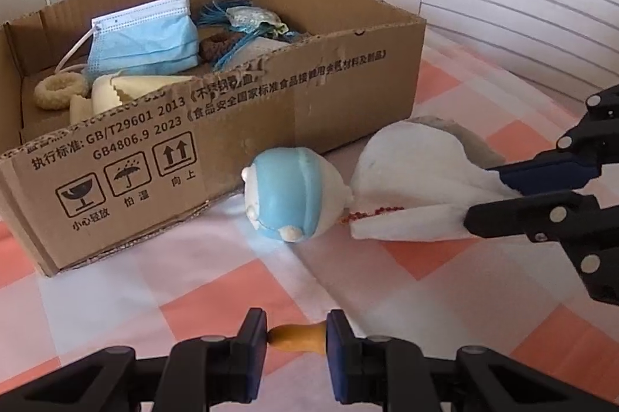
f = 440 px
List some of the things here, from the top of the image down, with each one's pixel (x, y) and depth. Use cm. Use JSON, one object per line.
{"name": "beige ring", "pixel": [55, 92], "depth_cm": 27.7}
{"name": "cream cylindrical object", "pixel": [81, 108], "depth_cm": 25.9}

